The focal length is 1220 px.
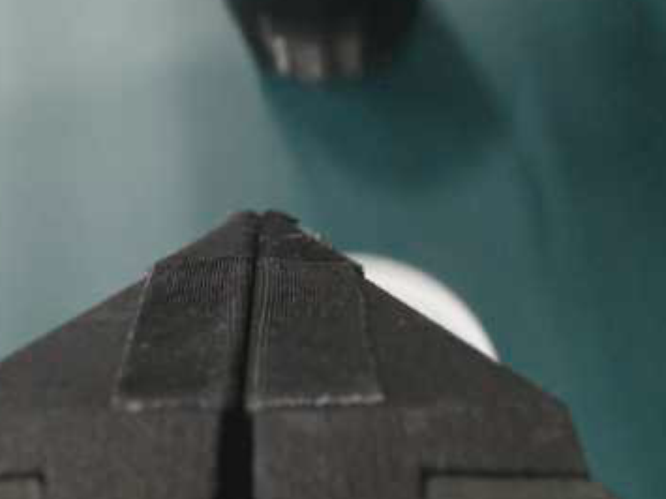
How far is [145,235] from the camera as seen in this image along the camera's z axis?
0.398m

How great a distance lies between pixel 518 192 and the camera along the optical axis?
397 millimetres

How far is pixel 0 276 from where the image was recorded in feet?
1.297

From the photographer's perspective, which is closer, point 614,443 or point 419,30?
point 614,443

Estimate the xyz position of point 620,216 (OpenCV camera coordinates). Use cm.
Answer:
(9.1, -1.0, 39.0)

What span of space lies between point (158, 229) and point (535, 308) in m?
0.124

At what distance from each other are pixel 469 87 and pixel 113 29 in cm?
12.9

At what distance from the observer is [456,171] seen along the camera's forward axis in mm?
401

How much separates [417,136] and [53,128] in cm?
12.5

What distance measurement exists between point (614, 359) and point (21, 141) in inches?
8.26

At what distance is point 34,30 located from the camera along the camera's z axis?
0.437m

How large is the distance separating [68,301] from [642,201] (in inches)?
7.34

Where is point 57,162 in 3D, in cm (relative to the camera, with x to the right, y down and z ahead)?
(-9.4, -3.0, 41.3)

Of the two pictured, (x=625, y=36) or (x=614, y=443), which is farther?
(x=625, y=36)

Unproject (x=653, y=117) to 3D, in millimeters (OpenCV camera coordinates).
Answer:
(106, -44, 405)

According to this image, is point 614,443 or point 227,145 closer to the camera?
point 614,443

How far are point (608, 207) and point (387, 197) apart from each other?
0.071 m

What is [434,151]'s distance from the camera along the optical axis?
0.405 meters

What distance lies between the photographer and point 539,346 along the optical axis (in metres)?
0.373

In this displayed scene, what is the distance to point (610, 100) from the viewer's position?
1.342ft

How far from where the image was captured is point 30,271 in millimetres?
396
